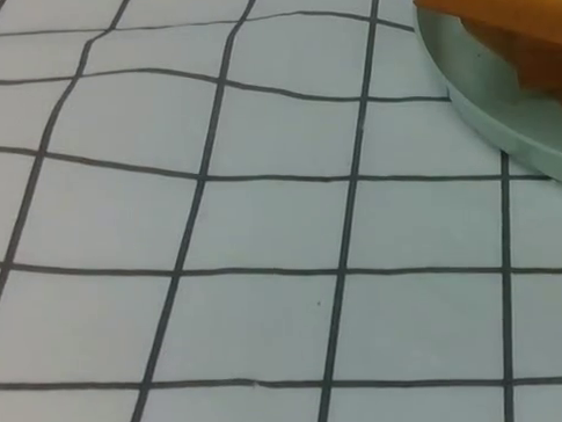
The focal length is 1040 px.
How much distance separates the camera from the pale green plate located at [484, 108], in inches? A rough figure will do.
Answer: 13 inches
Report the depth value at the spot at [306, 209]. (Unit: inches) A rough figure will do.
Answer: 13 inches
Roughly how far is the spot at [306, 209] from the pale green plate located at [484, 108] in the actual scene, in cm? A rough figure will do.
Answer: 7 centimeters
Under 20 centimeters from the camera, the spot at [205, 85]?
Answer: no
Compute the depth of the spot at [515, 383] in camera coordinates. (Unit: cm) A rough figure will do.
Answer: 27 centimeters
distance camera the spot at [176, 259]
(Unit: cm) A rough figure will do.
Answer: 31 centimeters
